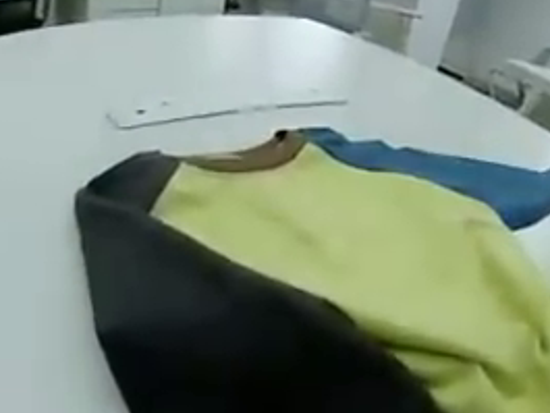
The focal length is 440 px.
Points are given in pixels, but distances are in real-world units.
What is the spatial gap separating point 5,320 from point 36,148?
200 mm

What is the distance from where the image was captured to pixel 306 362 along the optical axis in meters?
0.166

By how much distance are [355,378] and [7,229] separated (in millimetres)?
234

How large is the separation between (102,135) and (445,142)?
0.386 metres

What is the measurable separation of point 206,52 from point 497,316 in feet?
1.968

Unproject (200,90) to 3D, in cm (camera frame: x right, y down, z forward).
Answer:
(-8.9, -14.0, 50.5)

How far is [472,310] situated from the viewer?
0.209 m

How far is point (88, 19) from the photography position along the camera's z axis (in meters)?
1.969

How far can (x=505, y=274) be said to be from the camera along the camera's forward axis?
229mm

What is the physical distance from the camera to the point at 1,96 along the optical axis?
1.456ft

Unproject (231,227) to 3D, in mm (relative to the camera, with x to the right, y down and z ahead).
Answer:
(-27, 13, 272)

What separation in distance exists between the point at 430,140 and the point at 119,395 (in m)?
0.445

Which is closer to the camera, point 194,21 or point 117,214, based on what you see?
point 117,214

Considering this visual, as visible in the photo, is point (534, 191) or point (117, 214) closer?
point (117, 214)

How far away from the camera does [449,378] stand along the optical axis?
0.170m

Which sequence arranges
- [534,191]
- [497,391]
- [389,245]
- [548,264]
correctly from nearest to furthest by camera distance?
[497,391]
[389,245]
[548,264]
[534,191]

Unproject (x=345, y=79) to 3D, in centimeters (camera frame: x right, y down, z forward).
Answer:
(10.5, -20.0, 65.7)

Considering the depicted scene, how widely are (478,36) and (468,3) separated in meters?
0.464

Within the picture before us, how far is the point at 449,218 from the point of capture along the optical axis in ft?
1.036

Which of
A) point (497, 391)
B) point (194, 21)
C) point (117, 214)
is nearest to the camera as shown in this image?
point (497, 391)

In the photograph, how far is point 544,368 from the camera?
17.2cm

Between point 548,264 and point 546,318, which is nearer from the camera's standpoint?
point 546,318

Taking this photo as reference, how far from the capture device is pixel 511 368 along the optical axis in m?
0.171
